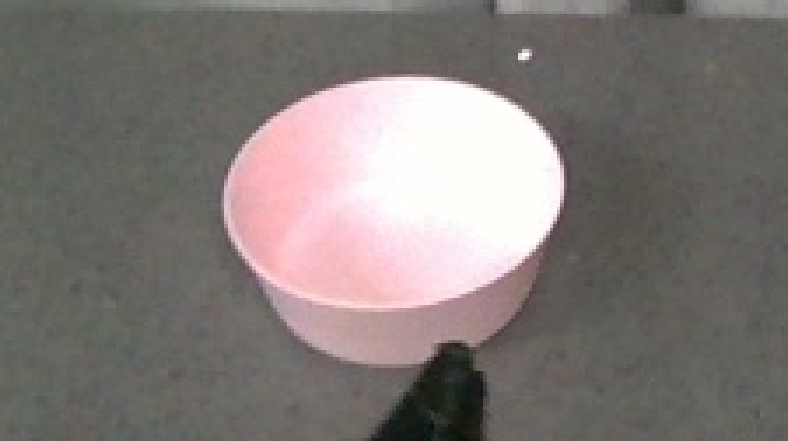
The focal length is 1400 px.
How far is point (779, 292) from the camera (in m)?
0.521
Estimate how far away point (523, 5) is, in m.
0.666
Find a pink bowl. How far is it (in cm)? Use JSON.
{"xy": [394, 204], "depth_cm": 54.7}
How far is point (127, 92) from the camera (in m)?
0.614
